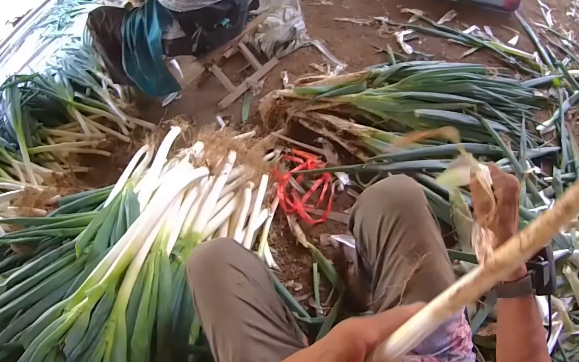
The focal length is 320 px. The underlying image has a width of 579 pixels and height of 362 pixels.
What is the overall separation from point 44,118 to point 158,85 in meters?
0.700

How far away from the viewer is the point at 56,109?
1194mm

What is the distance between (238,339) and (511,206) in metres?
0.407

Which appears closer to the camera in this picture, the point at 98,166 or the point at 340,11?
the point at 98,166

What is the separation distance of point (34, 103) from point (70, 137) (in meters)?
0.341

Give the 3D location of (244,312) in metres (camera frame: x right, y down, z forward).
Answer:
(-0.066, 0.202, 0.458)

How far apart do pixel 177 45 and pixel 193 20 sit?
12.2 centimetres

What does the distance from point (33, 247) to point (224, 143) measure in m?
0.679

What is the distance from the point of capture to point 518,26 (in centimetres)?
126.5

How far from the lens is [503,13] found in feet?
4.442

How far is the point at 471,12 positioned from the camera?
135.3cm

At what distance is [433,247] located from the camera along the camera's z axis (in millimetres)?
418

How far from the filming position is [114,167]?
3.593ft

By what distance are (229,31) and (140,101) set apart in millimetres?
594

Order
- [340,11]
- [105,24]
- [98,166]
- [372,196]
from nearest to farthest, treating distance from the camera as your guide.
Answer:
[372,196], [105,24], [98,166], [340,11]

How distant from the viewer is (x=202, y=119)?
3.897 feet

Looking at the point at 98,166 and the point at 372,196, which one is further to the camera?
the point at 98,166

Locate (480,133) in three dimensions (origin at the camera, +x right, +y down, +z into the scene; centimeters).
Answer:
(64.5, -14.2, 93.9)

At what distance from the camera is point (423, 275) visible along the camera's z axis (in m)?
0.418

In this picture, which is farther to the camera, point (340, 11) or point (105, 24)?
point (340, 11)

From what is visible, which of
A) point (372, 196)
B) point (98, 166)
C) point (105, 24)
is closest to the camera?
point (372, 196)

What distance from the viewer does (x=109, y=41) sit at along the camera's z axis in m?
0.962

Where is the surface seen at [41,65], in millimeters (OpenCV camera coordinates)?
(-1573, -683, 1488)
